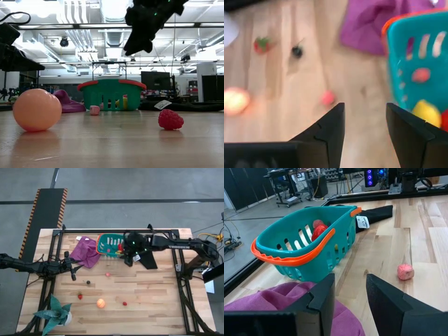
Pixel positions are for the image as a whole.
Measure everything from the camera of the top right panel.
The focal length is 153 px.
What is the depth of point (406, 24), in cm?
24.7
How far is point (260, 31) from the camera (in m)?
0.424
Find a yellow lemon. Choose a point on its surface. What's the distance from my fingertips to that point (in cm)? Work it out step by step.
Where the fingertips would meet: pixel (369, 109), depth ≈ 10.9 cm
Yellow lemon: pixel (425, 112), depth ≈ 23.5 cm
Ahead = object depth - fingertip depth = 23.5 - 10.9 = 12.6 cm
Right of the fingertips ≈ 9.9 cm
Down from the fingertips ≈ 2.6 cm
Total distance = sqrt(ahead^2 + right^2 + down^2) = sqrt(12.6^2 + 9.9^2 + 2.6^2) = 16.2 cm
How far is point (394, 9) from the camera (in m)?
0.308
